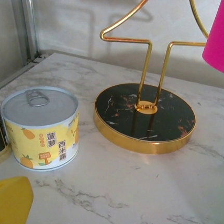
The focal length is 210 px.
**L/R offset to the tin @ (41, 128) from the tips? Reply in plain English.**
Probably 86 mm to the left.

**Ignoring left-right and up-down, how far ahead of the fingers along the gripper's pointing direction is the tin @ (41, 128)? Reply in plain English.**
About 92 mm along the axis.

